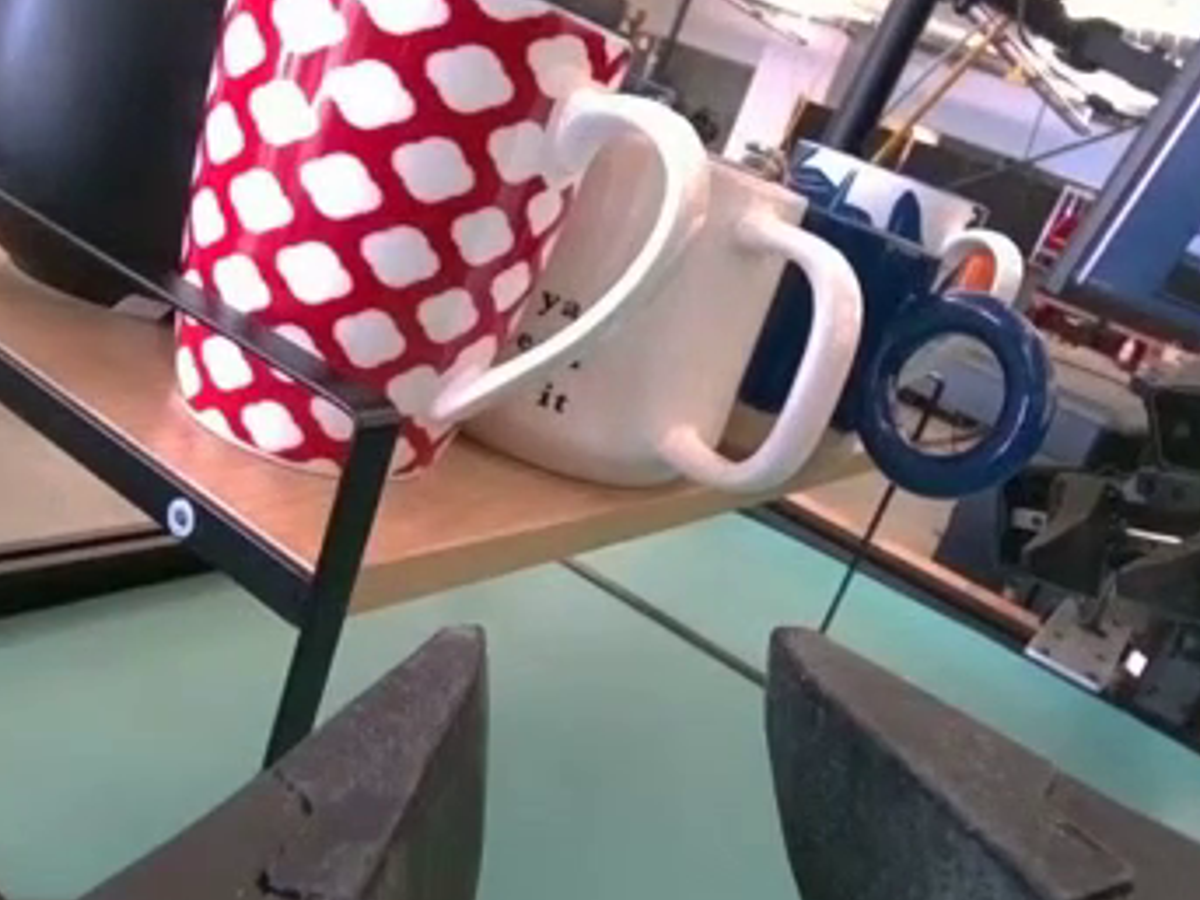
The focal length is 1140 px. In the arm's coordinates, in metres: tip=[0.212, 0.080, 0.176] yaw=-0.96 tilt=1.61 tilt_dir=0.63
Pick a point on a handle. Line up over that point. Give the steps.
Handle: at (771, 236)
Where the gripper would land: below the picture
Offset right in the picture ≈ 0.036 m
Offset up in the picture ≈ 0.179 m
Picture right, in the arm's axes = (cos(yaw), sin(yaw)) = (cos(-0.96), sin(-0.96)) = (0.574, -0.819)
Picture up, in the arm's axes = (-sin(yaw), cos(yaw)) = (0.819, 0.574)
Move = offset right × picture right + offset up × picture up = 0.036 × (0.574, -0.819) + 0.179 × (0.819, 0.574) = (0.167, 0.073) m
Target = tip + move = (0.212, 0.080) + (0.167, 0.073) = (0.379, 0.153) m
Length of the move = √(0.167² + 0.073²) = 0.182 m
Lined up before the move (within 0.02 m)? 0.182 ≥ 0.02, so no
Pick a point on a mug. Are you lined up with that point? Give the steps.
Mug: at (414, 103)
Where the gripper would land: below the picture
Offset right in the picture ≈ -0.049 m
Offset up in the picture ≈ 0.121 m
Picture right, in the arm's axes = (cos(yaw), sin(yaw)) = (cos(-0.96), sin(-0.96)) = (0.574, -0.819)
Picture up, in the arm's axes = (-sin(yaw), cos(yaw)) = (0.819, 0.574)
Move = offset right × picture right + offset up × picture up = -0.049 × (0.574, -0.819) + 0.121 × (0.819, 0.574) = (0.071, 0.110) m
Target = tip + move = (0.212, 0.080) + (0.071, 0.110) = (0.283, 0.190) m
Length of the move = √(0.071² + 0.110²) = 0.131 m
Lined up (within 0.02 m)? 0.131 ≥ 0.02, so no
